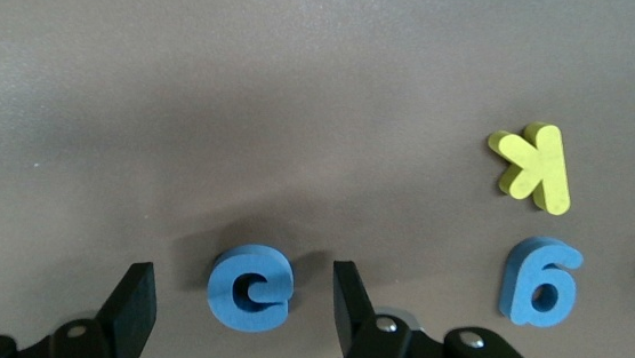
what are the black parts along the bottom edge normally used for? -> They're used to grip and pick things up.
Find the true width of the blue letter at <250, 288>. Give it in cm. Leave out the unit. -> 3.2
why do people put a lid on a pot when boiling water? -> It keeps the heat in so the water boils faster.
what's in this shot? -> Two blue character-shaped pieces and a yellow-green K-shaped one sit on a plain grey surface, with two black gripper fingers at the bottom edge.
